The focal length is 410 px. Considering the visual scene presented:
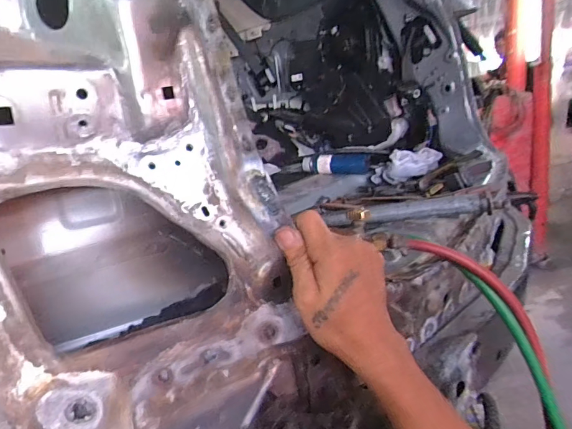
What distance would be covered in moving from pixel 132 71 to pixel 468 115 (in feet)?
4.023

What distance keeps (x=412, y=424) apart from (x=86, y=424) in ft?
0.781

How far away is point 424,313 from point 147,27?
0.398 meters

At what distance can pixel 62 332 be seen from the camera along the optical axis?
35.6 cm

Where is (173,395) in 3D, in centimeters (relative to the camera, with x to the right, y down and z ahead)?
(-8.5, 13.7, 30.9)

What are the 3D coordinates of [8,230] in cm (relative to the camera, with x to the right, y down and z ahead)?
(-22.3, 1.3, 32.9)

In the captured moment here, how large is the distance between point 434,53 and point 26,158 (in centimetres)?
127.0

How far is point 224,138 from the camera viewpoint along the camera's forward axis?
322mm

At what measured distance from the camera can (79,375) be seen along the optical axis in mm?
269

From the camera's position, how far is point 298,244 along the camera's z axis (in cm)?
32.9

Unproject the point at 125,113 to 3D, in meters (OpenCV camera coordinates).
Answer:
(-0.119, -0.075, 0.304)

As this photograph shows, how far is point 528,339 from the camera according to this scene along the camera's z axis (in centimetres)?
44.7

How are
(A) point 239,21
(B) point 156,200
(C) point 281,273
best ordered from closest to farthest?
(B) point 156,200, (C) point 281,273, (A) point 239,21

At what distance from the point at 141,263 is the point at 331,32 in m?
1.301

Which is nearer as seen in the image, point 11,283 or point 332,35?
point 11,283

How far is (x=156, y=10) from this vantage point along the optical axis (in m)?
0.298

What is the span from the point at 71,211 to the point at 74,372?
0.480 feet

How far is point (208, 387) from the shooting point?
322 mm

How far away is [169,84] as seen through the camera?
308 mm

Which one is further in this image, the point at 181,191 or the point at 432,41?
the point at 432,41

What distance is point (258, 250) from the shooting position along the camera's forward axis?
13.17 inches

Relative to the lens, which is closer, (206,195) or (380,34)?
(206,195)

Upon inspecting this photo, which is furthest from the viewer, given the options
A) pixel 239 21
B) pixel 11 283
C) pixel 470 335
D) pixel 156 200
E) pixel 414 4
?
pixel 239 21
